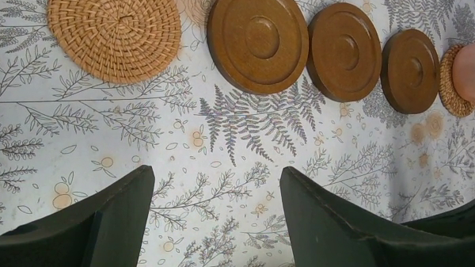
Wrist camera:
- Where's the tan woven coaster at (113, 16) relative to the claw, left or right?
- left
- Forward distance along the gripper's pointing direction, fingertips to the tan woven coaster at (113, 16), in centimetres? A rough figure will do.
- 14 cm
